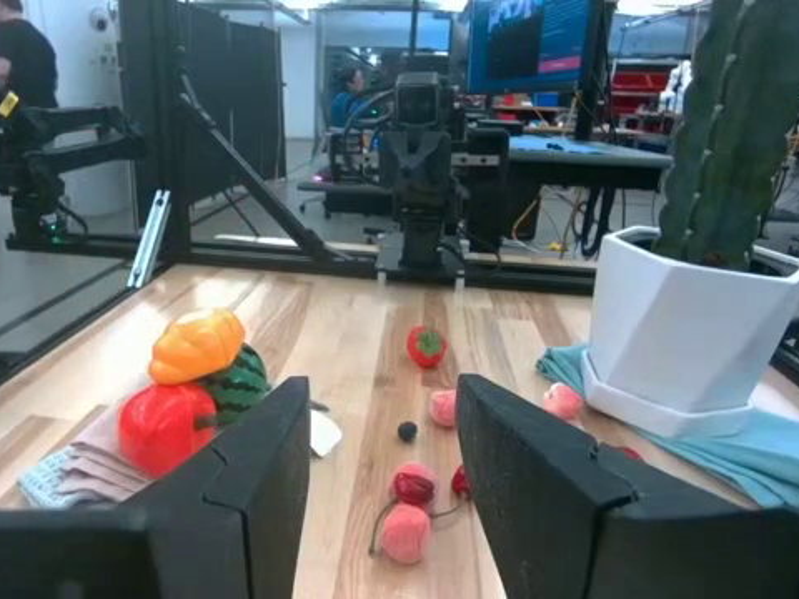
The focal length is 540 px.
With respect to the fingers, the teal cloth seen at <791, 463> is located on the right.
In this image, the red strawberry seen at <425, 346> sits on the gripper's right.
Along the gripper's pointing direction, the teal cloth seen at <791, 463> lies ahead of the fingertips by 8.3 in.
In the gripper's frame, the teal cloth seen at <791, 463> sits relative to its pointing line, up or down, at 6.9 in down.
The range from the camera to the red strawberry seen at <425, 346> is 20.1 in.
